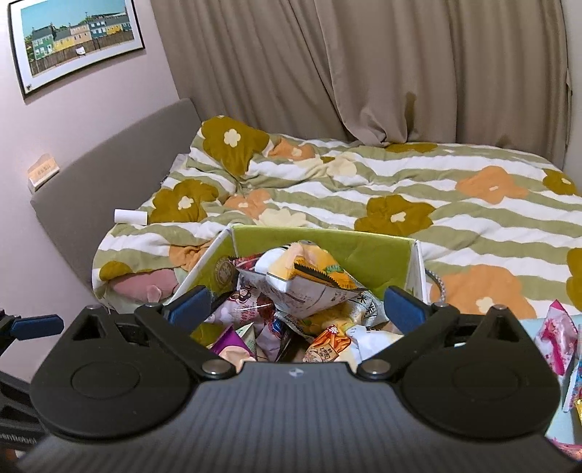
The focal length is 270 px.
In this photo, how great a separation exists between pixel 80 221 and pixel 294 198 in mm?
877

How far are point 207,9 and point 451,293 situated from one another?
159.8 centimetres

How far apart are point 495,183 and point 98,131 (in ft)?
5.42

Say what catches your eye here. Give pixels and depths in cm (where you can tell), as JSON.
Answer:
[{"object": "green-lined cardboard box", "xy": [367, 251], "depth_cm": 31.6}, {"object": "flowered striped duvet", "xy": [435, 204], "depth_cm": 76.2}, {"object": "light blue table", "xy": [556, 429]}]

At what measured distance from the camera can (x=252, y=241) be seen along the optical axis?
358 mm

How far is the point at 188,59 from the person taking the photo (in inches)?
49.09

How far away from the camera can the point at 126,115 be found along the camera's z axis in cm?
109.9

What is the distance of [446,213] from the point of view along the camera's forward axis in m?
0.70

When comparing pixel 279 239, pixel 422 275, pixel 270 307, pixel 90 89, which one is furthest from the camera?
pixel 90 89

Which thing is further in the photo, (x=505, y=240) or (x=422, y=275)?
(x=505, y=240)

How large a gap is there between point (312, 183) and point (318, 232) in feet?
2.25

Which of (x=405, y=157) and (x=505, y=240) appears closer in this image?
(x=505, y=240)

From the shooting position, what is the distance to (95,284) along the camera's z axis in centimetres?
73.3

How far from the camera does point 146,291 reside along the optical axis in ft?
2.35

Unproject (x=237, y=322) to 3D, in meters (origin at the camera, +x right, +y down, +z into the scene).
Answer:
(-0.064, 0.108, 0.289)

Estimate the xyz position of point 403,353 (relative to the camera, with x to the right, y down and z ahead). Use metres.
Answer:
(0.029, 0.033, 0.062)

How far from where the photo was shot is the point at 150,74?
119.1 cm

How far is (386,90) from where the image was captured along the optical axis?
1.06 m
